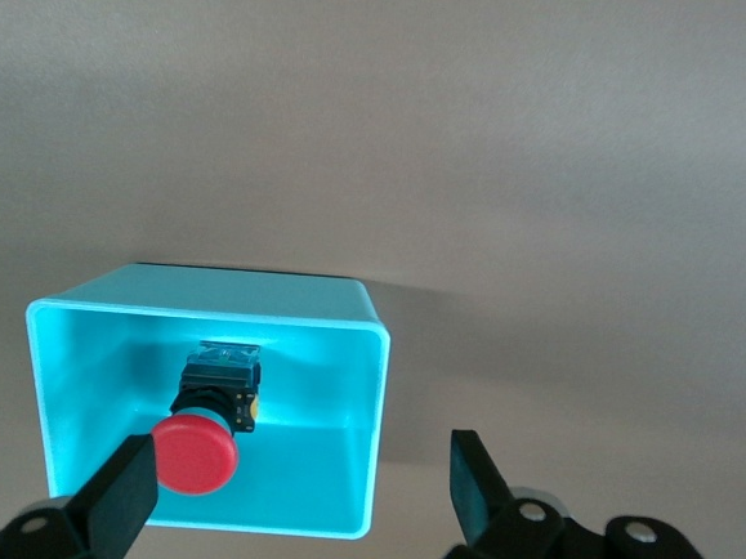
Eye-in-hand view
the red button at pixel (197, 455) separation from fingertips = 0.07 meters
